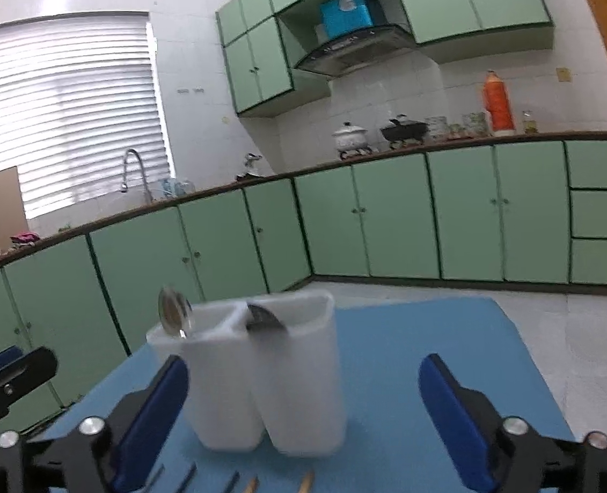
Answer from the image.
> Distance from the spot at pixel <317, 75> to the spot at pixel <211, 237>? In m, please. Number only.
1.48
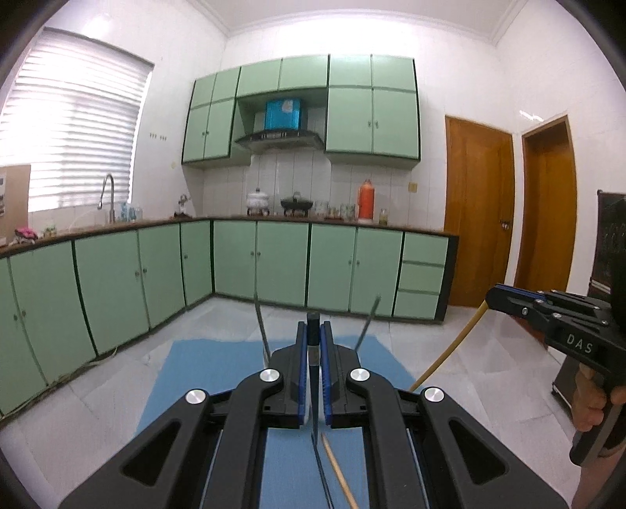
> Distance from the spot at pixel <218, 327> to the spot at pixel <163, 282>? In m, please. Number only.
0.53
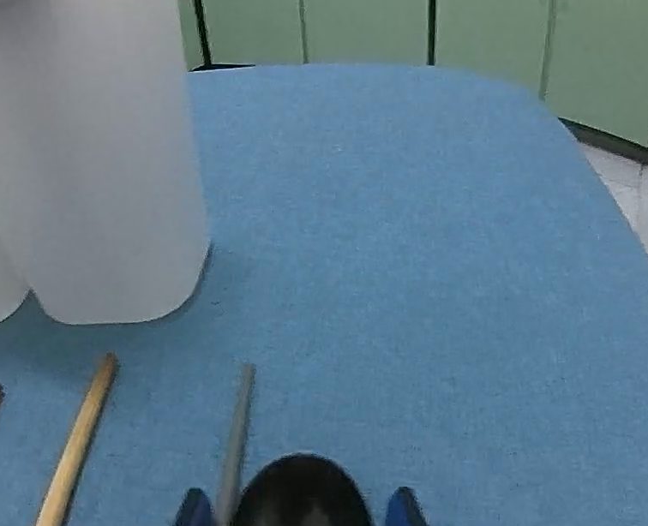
> Distance from the spot at pixel <218, 488> to the spot at pixel <439, 73>? In m, please. Number only.
0.36
